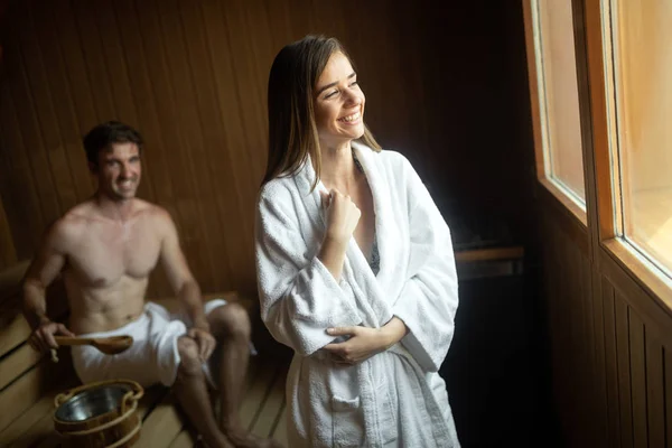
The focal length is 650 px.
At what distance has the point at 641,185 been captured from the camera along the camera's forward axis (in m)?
1.22

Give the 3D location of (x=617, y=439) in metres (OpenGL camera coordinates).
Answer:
(0.59, -0.45, -1.37)

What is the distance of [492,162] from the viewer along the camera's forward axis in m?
2.32

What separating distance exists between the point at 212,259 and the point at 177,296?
445mm

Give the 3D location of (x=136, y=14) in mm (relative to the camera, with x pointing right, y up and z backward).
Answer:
(-709, 745, -2322)

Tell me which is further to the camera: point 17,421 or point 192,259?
point 192,259

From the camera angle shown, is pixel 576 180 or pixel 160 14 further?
pixel 160 14

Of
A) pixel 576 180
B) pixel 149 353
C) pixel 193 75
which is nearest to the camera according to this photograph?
pixel 576 180

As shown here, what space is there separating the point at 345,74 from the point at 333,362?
51cm

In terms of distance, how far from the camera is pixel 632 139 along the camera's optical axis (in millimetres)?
1210

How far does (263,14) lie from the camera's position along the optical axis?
7.47 ft

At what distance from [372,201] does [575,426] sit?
105 cm

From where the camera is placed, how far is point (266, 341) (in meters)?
2.32

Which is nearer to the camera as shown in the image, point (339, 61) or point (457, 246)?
point (339, 61)

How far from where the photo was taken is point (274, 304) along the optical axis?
1143 millimetres

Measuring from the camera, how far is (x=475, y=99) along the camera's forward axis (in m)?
2.28

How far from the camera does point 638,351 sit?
1.16 metres

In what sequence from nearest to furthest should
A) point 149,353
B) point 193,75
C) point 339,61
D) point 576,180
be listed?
1. point 339,61
2. point 576,180
3. point 149,353
4. point 193,75

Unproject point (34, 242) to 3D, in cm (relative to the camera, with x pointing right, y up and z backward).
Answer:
(-118, -7, -255)

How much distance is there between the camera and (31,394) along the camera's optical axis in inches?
83.6

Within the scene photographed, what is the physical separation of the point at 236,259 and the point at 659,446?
1.72 m

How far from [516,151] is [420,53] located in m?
0.48

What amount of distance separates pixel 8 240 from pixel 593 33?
2226 millimetres
